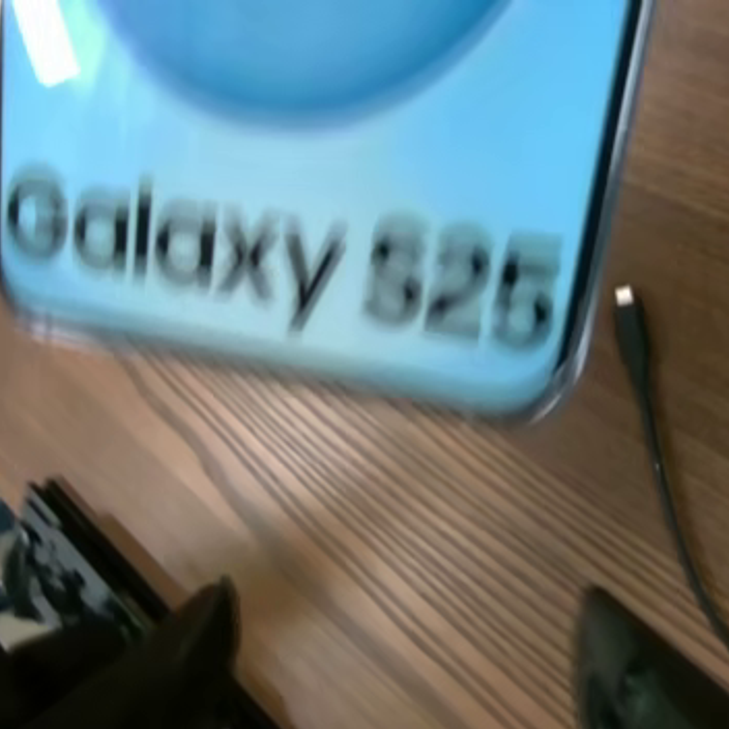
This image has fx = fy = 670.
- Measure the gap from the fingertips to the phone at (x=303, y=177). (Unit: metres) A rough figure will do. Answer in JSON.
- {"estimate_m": 0.06}
